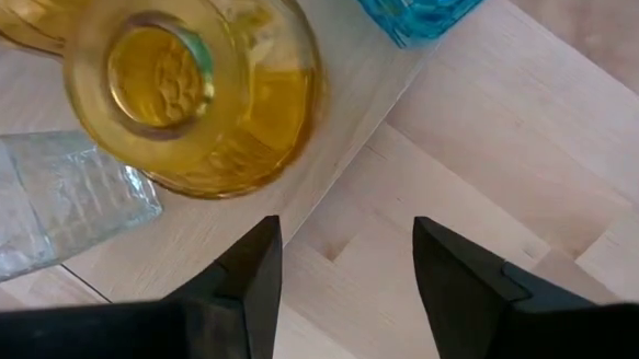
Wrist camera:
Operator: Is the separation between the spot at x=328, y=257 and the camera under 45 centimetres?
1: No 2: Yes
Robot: 2: Yes
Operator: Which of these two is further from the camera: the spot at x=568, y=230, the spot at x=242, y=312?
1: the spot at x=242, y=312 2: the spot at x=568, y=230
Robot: 2: the spot at x=568, y=230
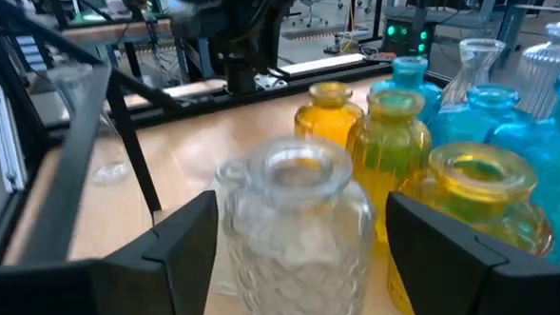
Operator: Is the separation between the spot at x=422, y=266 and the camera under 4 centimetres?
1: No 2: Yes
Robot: 1: No
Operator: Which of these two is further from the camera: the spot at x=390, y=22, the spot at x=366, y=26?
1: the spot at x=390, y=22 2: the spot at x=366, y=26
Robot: 2: the spot at x=366, y=26
